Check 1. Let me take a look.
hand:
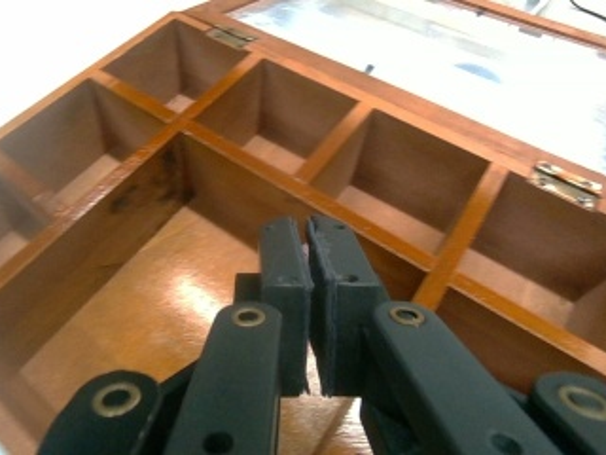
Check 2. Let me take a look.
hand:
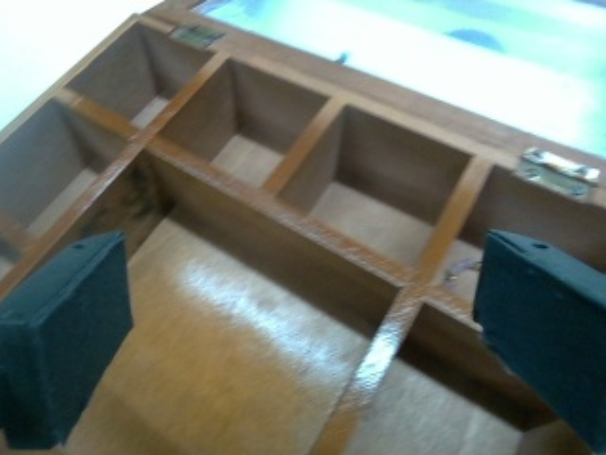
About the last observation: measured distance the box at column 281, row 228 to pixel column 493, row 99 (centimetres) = 15.7
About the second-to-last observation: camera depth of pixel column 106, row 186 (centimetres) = 16.1
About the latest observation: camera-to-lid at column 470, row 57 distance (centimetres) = 25.7
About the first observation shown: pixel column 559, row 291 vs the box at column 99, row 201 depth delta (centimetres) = 4.5
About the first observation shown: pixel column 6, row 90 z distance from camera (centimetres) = 26.2
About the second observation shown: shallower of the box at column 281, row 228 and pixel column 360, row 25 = box at column 281, row 228
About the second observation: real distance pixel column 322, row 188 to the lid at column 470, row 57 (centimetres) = 13.2
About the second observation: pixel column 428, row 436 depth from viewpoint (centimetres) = 16.3
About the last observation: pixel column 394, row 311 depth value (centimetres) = 13.6
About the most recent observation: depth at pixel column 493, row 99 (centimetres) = 23.9
